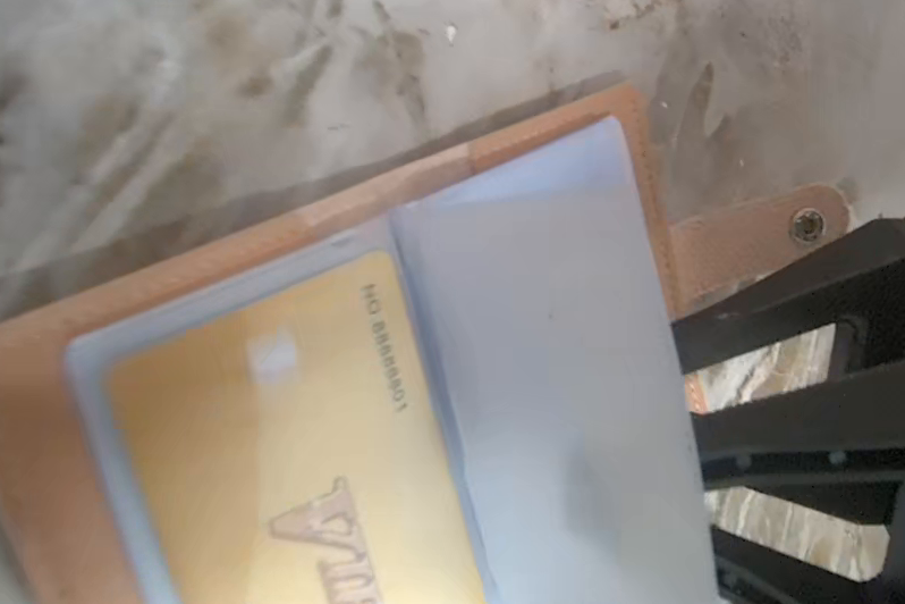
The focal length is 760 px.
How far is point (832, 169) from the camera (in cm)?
27.9
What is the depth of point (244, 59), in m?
0.141
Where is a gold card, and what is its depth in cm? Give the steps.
Position in the image: (275, 417)
Opposite edges: (178, 599), (459, 497)
Size in the image = √((459 − 178)² + (599 − 497)²) = 299 px
Real size ≈ 5.6 cm
Depth = focal length × real size ÷ size in the image = 760 × 5.6 ÷ 299 = 14.2 cm
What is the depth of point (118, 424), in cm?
12.5
